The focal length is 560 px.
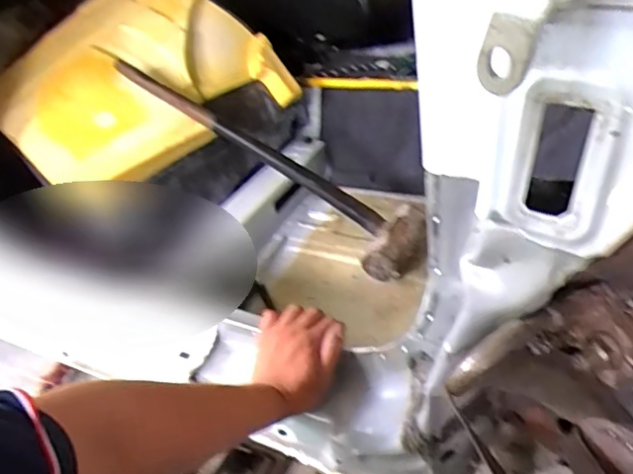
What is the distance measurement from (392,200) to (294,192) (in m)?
0.208

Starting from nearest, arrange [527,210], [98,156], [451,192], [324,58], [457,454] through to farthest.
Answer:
[527,210] < [451,192] < [457,454] < [98,156] < [324,58]

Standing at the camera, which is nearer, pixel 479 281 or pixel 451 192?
pixel 479 281

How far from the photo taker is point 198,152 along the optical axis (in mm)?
1062

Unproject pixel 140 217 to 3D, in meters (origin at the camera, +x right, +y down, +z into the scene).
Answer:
(-0.332, -0.037, 1.078)

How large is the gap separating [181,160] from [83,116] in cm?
19.3

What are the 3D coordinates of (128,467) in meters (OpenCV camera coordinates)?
(-0.156, 0.191, 0.472)

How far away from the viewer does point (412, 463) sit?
578 mm

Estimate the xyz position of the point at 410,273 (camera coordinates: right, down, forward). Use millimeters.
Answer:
(166, 63, 979)

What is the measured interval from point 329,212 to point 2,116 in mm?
651

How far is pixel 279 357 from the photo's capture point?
0.660 metres

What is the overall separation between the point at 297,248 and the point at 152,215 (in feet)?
0.919

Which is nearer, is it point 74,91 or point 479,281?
point 479,281

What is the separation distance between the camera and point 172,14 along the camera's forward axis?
117.8 centimetres

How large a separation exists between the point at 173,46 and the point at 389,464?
0.905m

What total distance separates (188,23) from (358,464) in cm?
92.0

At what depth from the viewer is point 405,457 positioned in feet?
1.896

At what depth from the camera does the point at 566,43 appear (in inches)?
11.49

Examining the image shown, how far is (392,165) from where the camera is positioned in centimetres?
120.6

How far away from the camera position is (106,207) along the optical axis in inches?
42.26

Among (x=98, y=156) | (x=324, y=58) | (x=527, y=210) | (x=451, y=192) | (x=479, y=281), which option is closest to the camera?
(x=527, y=210)

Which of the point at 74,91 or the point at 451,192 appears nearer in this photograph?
the point at 451,192

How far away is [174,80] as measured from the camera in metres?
1.064
